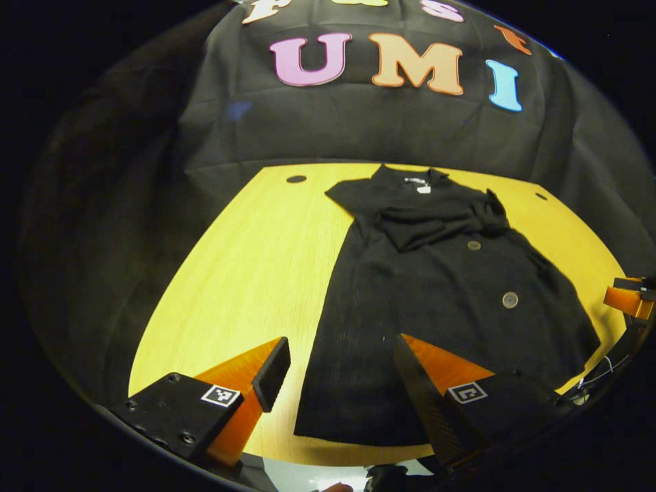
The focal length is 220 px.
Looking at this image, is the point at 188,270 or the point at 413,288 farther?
the point at 188,270

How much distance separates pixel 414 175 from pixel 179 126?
0.900 m

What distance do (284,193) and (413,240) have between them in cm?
30.8

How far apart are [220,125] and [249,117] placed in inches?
4.97

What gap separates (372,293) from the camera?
0.718 feet

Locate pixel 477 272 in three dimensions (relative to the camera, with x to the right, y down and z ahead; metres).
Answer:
(0.181, 0.037, 0.216)

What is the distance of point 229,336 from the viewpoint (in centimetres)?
18.9

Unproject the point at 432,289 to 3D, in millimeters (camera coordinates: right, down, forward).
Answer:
(114, 54, 212)

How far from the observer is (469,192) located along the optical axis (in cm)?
35.2

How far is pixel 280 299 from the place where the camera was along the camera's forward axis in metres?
0.228

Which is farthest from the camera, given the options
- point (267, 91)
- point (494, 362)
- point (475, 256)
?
point (267, 91)

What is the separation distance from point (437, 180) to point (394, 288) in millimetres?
321

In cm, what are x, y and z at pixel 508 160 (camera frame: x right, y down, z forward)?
(74.4, -41.6, 59.8)

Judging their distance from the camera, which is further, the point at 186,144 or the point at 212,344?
the point at 186,144

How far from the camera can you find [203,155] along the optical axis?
0.720 m

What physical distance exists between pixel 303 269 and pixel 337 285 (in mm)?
54

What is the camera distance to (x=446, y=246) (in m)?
0.261

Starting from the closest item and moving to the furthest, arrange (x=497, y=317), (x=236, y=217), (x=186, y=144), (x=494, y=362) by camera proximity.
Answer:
(x=494, y=362), (x=497, y=317), (x=236, y=217), (x=186, y=144)

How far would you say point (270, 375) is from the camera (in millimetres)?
95

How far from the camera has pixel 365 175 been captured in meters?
0.521

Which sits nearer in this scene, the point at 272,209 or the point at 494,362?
the point at 494,362

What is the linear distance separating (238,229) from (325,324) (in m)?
0.250

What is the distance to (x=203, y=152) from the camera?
712mm
